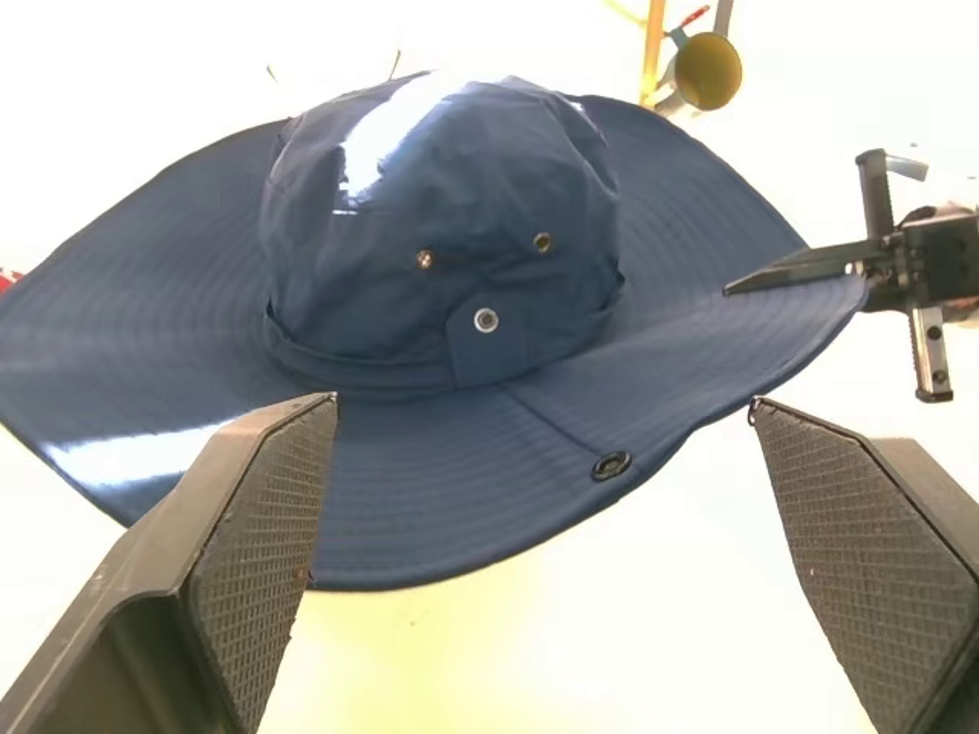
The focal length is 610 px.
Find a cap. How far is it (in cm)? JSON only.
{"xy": [442, 245], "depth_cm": 20.0}
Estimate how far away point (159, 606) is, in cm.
5.6
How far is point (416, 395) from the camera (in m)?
0.219
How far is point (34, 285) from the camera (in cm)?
21.9
